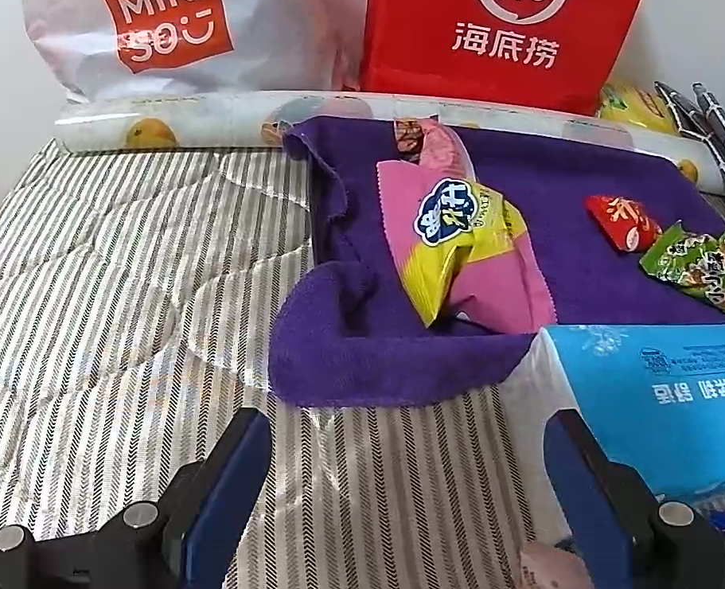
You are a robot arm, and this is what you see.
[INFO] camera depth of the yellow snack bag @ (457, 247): 0.226 metres
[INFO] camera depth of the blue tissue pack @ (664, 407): 0.167 metres
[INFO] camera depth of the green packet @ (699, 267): 0.281 metres
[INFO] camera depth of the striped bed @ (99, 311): 0.246 metres
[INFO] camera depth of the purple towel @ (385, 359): 0.205 metres
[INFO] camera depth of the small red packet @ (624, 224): 0.314 metres
